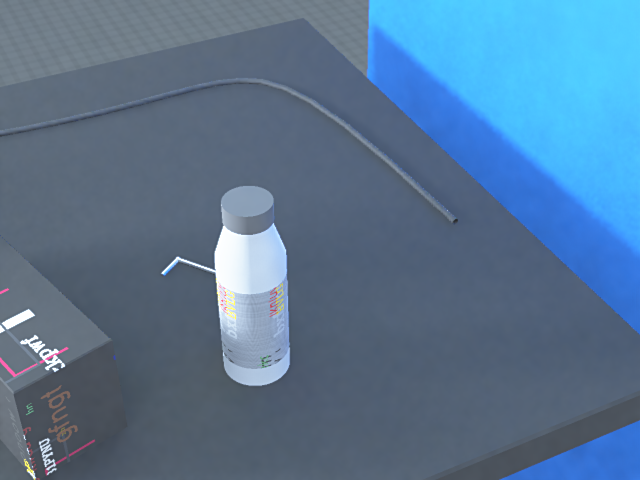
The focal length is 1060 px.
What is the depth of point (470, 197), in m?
0.826
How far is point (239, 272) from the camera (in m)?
0.613
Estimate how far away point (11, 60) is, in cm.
261.1
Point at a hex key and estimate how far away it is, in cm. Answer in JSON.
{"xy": [186, 263], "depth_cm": 76.1}
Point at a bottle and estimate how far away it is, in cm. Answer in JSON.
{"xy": [252, 288], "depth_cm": 61.9}
